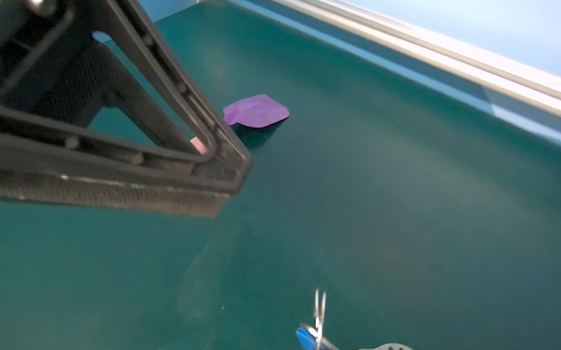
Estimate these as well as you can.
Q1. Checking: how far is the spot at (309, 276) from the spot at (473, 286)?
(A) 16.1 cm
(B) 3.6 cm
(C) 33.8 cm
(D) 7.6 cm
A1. A

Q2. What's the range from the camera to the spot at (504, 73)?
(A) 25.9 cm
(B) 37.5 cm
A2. B

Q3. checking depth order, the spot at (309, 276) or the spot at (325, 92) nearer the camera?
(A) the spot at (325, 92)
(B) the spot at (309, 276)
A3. B

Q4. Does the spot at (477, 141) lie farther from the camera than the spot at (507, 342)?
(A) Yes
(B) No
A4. A

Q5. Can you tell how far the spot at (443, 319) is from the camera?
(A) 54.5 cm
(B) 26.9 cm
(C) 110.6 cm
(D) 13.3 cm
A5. B

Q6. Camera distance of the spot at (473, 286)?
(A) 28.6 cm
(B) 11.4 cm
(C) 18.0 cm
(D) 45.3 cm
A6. A

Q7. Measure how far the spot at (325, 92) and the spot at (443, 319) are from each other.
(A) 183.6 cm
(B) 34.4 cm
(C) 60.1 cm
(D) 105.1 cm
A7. B

